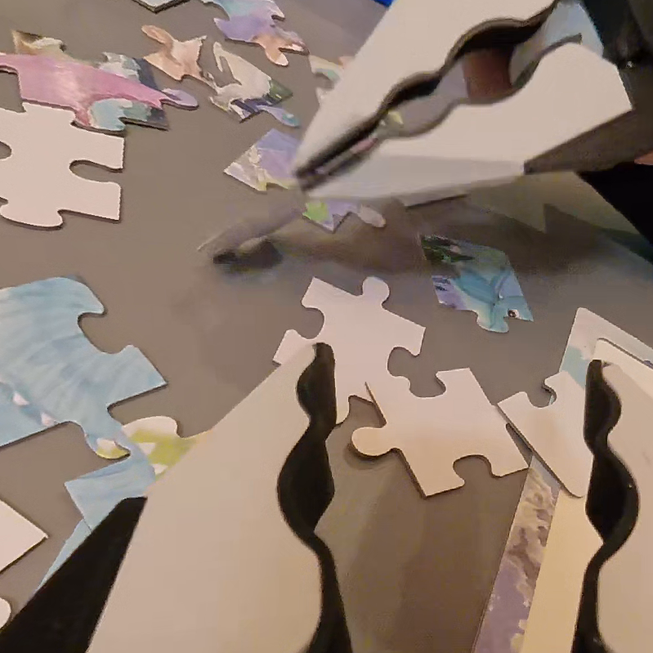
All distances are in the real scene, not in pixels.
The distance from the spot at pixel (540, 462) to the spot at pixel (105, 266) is 15.6 centimetres.
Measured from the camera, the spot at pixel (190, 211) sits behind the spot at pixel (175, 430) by 6.9 centimetres.
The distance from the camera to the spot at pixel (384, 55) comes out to 19.4 centimetres.
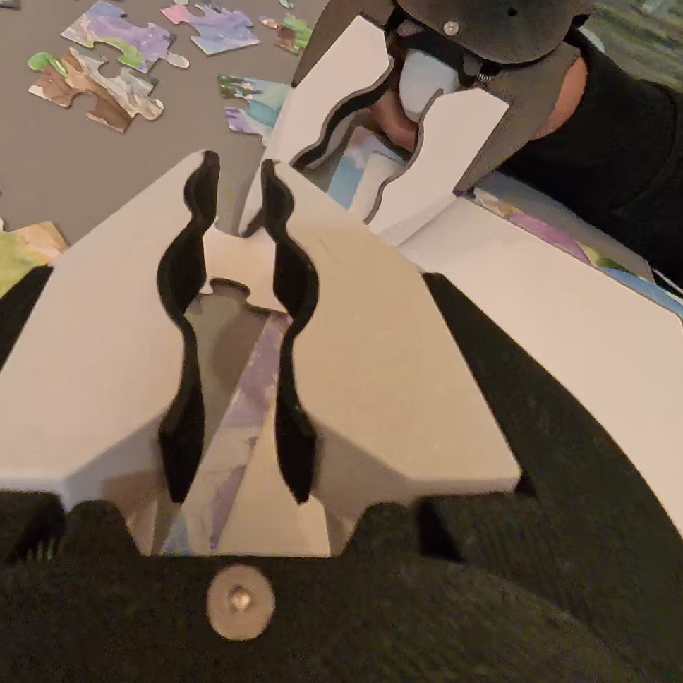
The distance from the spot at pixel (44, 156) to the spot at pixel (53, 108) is 3.1 centimetres.
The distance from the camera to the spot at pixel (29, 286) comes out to 8.4 centimetres.
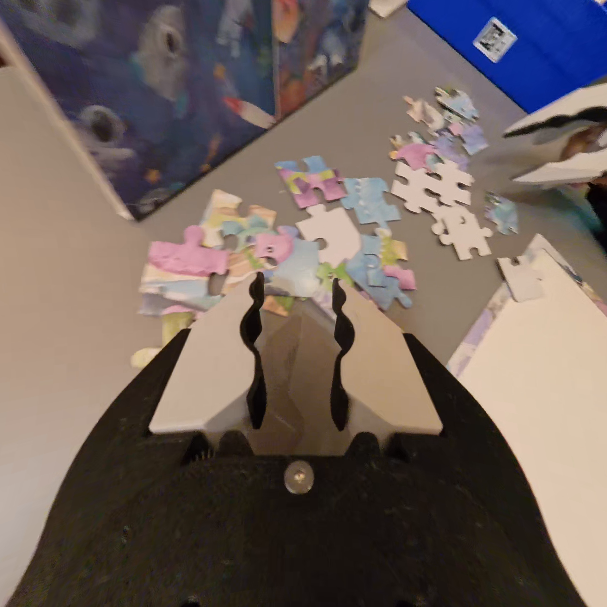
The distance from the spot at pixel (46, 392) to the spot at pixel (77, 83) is 13.8 centimetres.
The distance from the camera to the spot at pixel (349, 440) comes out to 15.9 centimetres.
